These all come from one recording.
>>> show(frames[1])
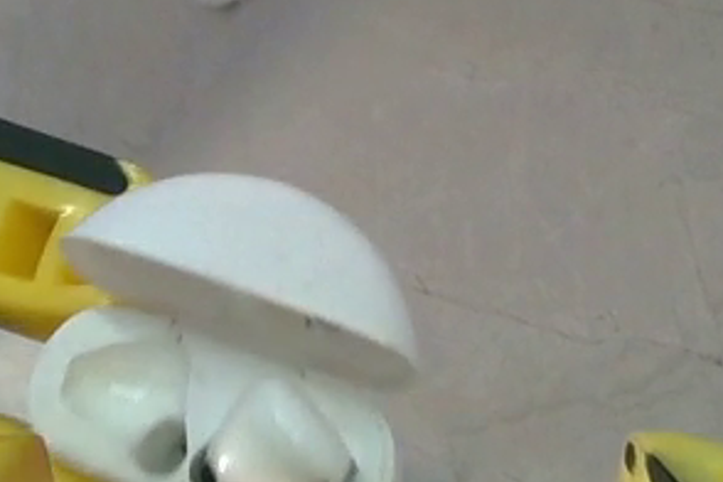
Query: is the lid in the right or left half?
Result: left
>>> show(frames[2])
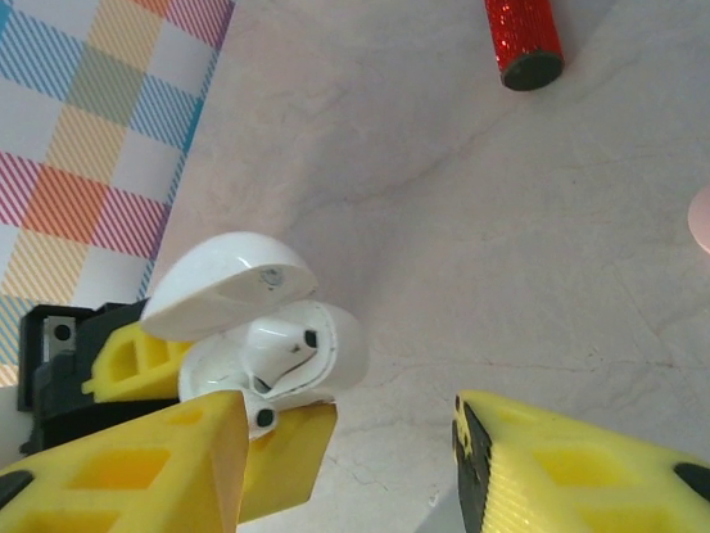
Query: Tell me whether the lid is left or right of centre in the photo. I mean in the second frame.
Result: left
